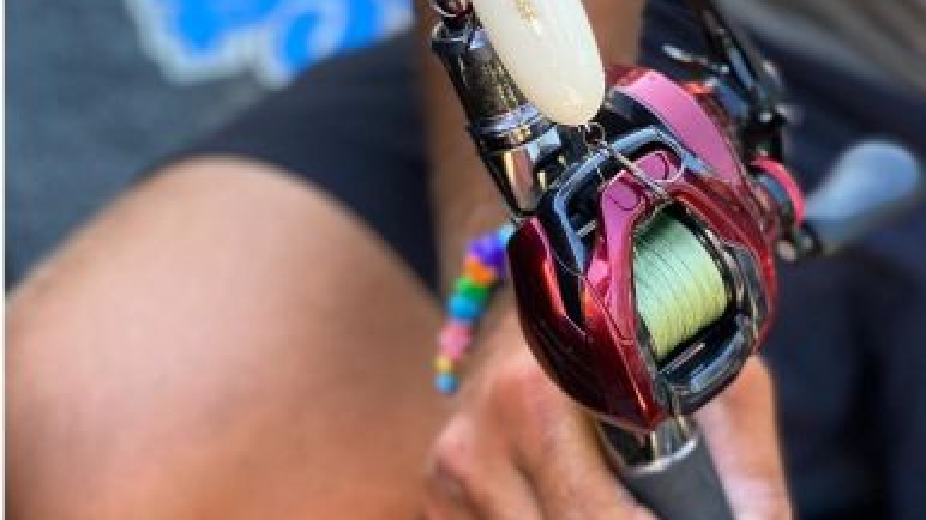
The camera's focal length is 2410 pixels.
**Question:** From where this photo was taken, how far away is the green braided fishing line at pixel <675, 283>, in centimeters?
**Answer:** 45.9

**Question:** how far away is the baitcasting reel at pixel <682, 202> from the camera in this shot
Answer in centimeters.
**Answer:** 45.9

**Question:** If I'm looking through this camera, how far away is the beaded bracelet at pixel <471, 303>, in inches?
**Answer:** 23.5

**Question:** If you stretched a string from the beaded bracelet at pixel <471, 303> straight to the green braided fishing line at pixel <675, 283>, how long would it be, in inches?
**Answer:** 5.7

